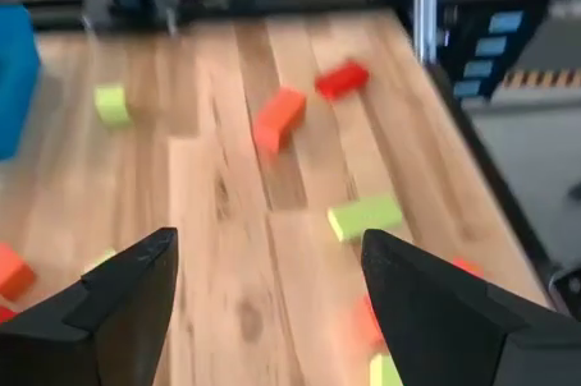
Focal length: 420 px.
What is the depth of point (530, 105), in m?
1.65
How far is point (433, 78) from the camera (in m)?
0.50
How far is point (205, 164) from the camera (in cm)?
42.4
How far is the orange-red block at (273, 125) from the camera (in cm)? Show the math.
Actual span ≈ 7.1 cm
Edges: (259, 145), (299, 92)
Span in pixels = √((299 - 259)² + (145 - 92)²) = 66 px
Distance from the camera = focal length × actual span / span in pixels = 420 × 7.1 / 66 = 45.2 cm
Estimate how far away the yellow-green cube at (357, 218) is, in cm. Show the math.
Actual span ≈ 6.6 cm
Edges: (331, 227), (398, 206)
Span in pixels = √((398 - 331)² + (227 - 206)²) = 70 px
Distance from the camera = focal length × actual span / span in pixels = 420 × 6.6 / 70 = 39.6 cm
